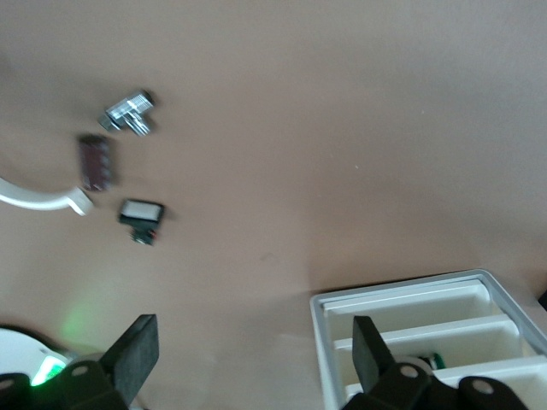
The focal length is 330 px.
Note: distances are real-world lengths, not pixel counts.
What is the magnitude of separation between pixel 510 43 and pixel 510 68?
0.027 metres

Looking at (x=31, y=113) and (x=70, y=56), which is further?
(x=31, y=113)

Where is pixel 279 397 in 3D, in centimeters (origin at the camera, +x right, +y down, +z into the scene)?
(0.8, 41.4, 72.1)

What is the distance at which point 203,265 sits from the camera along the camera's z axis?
491 millimetres

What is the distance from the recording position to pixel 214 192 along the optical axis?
42.1 centimetres

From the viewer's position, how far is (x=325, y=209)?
0.446 meters

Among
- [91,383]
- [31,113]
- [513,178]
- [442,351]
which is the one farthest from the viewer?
[442,351]

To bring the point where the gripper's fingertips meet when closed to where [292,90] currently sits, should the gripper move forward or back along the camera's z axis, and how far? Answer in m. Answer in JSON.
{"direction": "forward", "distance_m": 0.191}

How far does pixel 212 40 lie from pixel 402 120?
8.85 inches

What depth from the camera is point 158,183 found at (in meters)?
0.410

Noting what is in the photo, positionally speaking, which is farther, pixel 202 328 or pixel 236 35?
pixel 202 328

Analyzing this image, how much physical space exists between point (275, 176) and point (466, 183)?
0.252 m

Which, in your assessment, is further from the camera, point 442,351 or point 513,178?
point 442,351

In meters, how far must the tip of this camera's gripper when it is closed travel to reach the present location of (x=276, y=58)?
0.276

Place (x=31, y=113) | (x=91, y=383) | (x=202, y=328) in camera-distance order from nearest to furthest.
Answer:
(x=91, y=383) → (x=31, y=113) → (x=202, y=328)

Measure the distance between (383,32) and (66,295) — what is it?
56.7 centimetres

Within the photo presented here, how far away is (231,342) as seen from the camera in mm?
600

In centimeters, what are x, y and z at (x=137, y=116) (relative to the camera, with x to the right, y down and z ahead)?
(-14.6, -9.7, 34.6)

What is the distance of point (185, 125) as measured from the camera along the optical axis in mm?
371

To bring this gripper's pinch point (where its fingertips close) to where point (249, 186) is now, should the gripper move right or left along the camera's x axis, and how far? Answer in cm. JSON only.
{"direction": "left", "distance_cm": 2.4}

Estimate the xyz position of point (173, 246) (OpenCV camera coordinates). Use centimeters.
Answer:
(-14.5, 5.4, 46.8)

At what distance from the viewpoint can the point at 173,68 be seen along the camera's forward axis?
0.336 metres

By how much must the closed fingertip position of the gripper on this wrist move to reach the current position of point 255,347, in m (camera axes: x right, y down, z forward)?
(-0.027, 0.195, 0.449)

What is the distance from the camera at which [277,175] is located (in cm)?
41.2

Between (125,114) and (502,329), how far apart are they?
0.562m

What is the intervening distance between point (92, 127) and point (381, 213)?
37.2 centimetres

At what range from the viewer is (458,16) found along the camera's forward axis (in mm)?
322
